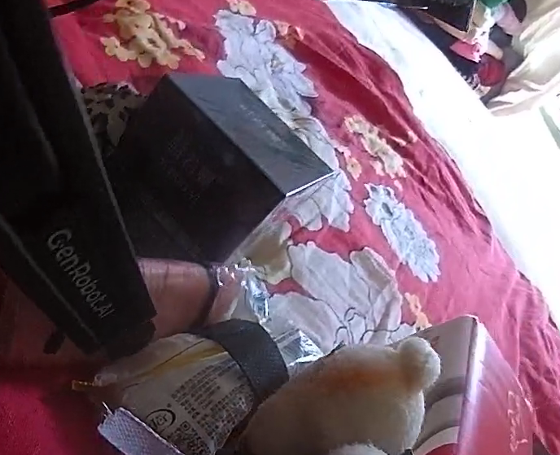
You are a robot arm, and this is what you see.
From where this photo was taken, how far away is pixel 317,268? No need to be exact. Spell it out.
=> two hundred fifty-nine millimetres
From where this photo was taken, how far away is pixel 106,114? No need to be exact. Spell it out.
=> one hundred seventy-three millimetres
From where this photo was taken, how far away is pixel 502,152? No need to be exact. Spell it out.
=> one thousand two hundred thirty-eight millimetres
